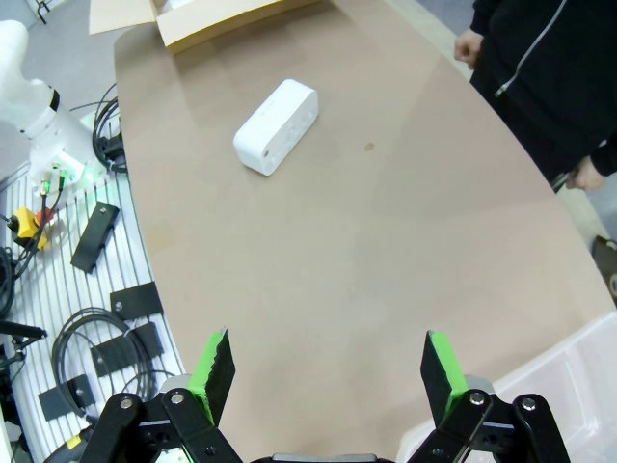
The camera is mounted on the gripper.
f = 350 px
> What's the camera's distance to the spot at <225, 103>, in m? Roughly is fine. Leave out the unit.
0.55
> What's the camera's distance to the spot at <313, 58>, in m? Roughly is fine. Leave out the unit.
0.57
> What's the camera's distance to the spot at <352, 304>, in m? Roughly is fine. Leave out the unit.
0.42
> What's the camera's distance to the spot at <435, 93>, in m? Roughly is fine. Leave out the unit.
0.53
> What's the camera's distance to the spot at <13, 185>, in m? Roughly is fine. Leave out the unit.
0.71
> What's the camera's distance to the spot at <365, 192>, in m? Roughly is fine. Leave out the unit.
0.47
